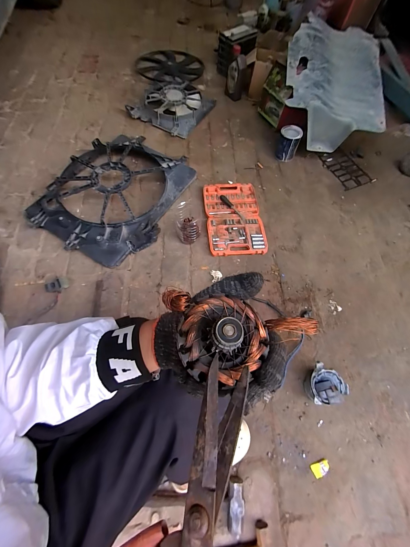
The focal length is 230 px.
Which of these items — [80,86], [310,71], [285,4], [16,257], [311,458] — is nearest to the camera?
[311,458]

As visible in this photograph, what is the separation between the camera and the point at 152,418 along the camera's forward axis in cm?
33.5

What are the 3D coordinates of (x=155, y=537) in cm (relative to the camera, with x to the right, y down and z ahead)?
(-3.0, 15.7, 13.4)

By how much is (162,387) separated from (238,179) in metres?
1.07

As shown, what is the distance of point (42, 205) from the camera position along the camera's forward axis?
0.95 m

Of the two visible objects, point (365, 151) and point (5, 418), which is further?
point (365, 151)

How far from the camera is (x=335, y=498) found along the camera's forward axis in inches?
25.60

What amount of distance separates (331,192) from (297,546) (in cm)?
131.1

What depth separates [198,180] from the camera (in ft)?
3.66

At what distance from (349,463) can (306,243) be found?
2.549 ft

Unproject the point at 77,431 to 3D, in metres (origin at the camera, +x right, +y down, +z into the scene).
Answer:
(-0.195, 0.242, 0.346)

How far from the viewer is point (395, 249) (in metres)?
1.02

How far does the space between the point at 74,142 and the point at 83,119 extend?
0.20 meters

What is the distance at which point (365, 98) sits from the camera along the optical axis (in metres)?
1.08

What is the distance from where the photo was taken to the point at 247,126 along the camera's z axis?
1.31 meters

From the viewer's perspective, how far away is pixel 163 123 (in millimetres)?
1255

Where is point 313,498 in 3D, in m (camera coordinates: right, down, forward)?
(0.311, 0.648, 0.651)

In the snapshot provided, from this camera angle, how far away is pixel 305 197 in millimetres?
1112

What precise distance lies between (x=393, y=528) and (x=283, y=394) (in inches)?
16.67

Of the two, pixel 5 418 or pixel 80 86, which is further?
pixel 80 86

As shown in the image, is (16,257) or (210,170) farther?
(210,170)

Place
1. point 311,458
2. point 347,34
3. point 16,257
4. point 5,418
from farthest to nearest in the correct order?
point 347,34
point 16,257
point 311,458
point 5,418

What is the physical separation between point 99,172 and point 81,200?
0.516 ft
